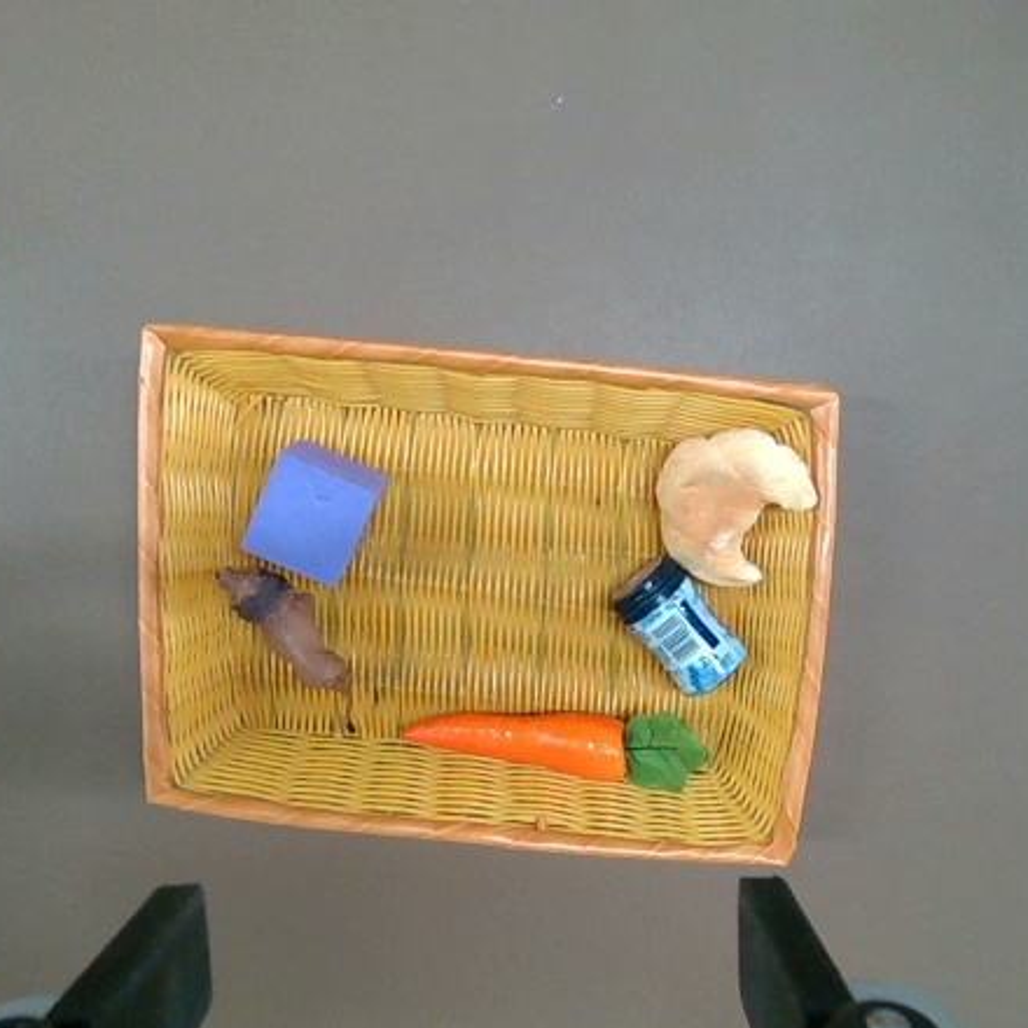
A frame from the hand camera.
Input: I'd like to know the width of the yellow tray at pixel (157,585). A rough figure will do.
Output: 40 centimetres.
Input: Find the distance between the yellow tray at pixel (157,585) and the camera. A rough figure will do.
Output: 52 centimetres.
